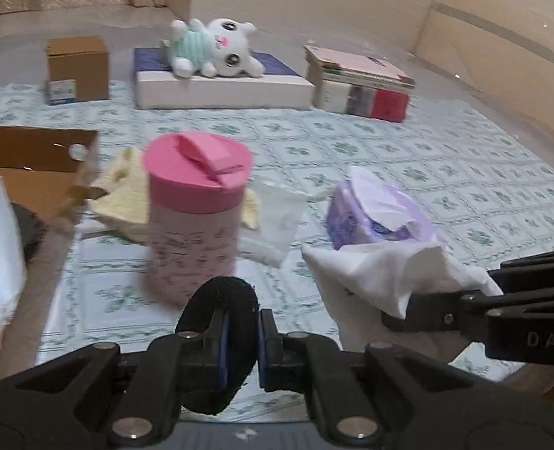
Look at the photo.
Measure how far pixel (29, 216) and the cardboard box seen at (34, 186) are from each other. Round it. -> around 11 cm
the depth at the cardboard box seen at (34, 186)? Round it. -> around 41 cm
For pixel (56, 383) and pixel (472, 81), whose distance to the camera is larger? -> pixel (472, 81)
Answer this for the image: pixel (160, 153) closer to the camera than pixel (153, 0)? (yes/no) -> yes
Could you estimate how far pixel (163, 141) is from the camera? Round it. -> around 31 cm
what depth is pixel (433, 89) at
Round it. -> around 125 cm
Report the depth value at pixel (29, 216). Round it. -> around 33 cm
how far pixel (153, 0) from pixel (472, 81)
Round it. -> around 170 cm
